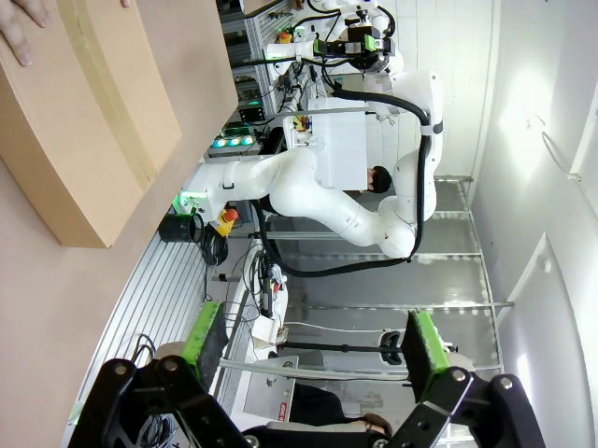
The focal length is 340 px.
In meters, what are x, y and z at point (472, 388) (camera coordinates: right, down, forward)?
(0.058, 0.050, 0.090)

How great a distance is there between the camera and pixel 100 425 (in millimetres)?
68

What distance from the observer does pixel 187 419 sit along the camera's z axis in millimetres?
76

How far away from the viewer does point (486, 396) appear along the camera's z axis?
8.6cm

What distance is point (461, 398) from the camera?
3.23 inches

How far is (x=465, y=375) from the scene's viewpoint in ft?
0.30

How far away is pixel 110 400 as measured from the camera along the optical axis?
78mm

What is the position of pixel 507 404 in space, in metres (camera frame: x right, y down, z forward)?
(0.063, 0.051, 0.075)

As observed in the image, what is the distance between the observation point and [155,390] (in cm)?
9.0

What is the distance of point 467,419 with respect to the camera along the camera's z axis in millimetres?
87

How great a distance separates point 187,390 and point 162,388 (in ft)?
0.04

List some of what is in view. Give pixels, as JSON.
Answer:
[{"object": "box", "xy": [104, 111]}]
